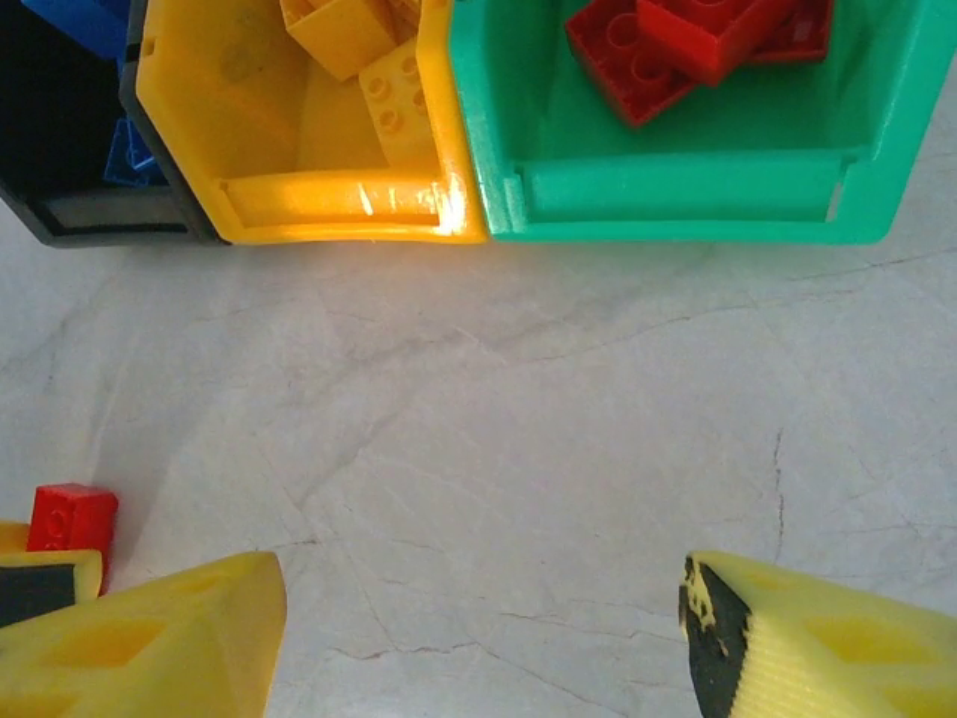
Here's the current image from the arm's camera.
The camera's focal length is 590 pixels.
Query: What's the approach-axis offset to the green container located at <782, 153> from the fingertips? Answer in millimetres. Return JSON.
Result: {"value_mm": 105}
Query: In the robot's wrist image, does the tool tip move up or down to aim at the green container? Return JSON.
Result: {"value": "up"}
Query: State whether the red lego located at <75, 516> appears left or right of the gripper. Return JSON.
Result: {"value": "left"}
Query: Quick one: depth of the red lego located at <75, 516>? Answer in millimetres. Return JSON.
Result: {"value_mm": 281}
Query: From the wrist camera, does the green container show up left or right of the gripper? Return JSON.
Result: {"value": "right"}
